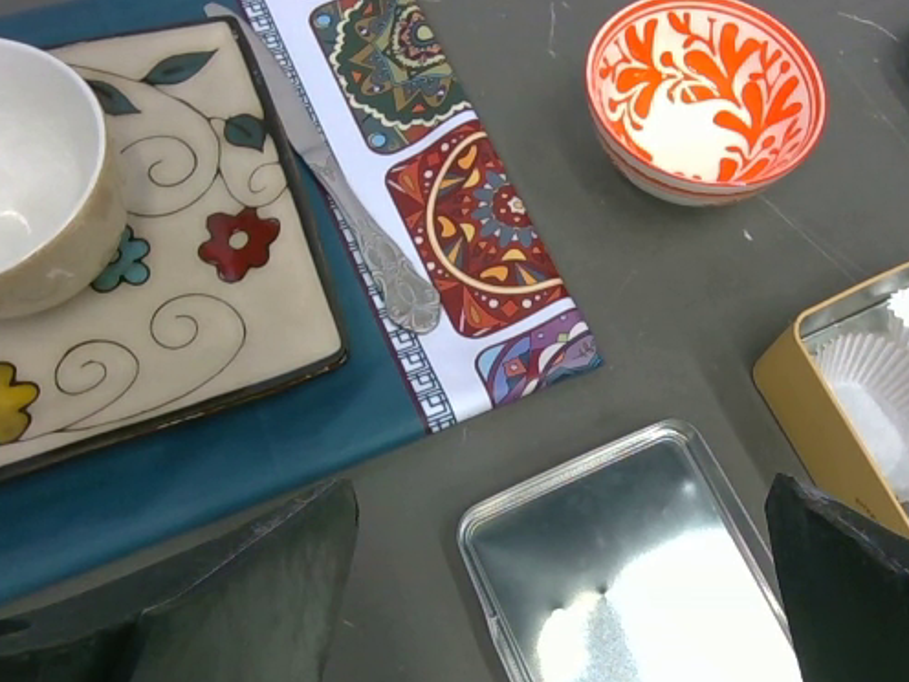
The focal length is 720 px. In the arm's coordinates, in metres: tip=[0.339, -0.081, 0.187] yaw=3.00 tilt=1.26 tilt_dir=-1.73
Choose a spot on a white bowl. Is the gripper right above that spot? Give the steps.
White bowl: pixel (41, 209)
Where the gripper would land: (532, 598)
Error right in the picture ≈ -0.227 m
Error up in the picture ≈ 0.163 m
Picture right, in the arm's axes = (cos(yaw), sin(yaw)) = (cos(3.00), sin(3.00)) = (-0.990, 0.141)
Picture up, in the arm's axes = (-sin(yaw), cos(yaw)) = (-0.141, -0.990)
Move = error right × picture right + error up × picture up = -0.227 × (-0.990, 0.141) + 0.163 × (-0.141, -0.990) = (0.202, -0.193) m
Target = tip + move = (0.339, -0.081) + (0.202, -0.193) = (0.541, -0.274) m
Length of the move = √(0.202² + (-0.193)²) = 0.279 m
Lined up (within 0.02 m)? 0.279 ≥ 0.02, so no
